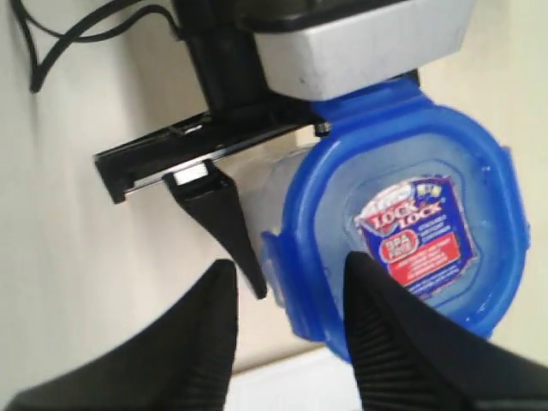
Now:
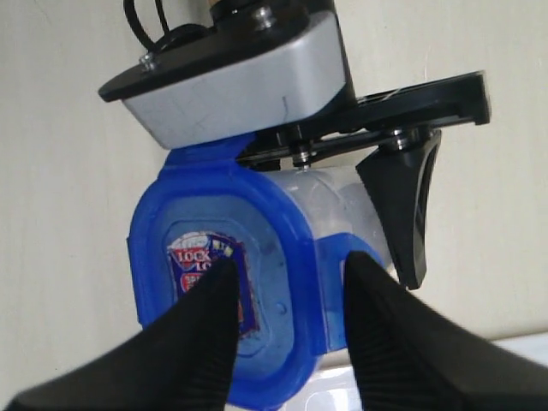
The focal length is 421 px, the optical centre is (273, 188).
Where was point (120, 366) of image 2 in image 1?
on the gripper
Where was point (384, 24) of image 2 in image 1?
hidden
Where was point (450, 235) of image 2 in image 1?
hidden
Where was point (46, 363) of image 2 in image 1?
out of view
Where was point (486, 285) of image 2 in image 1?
hidden
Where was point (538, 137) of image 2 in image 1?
hidden
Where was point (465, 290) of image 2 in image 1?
hidden
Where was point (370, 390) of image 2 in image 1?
on the gripper
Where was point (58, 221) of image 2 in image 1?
out of view
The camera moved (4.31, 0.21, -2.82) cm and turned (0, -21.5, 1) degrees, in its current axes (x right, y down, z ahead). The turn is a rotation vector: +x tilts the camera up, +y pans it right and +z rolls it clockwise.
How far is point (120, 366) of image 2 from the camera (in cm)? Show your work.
Same point in image 1: it moves with the camera, so can't triangulate
Depth ≈ 6.4 cm
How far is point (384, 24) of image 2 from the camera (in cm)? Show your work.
Same point in image 1: hidden, so can't triangulate
Depth ≈ 31.5 cm
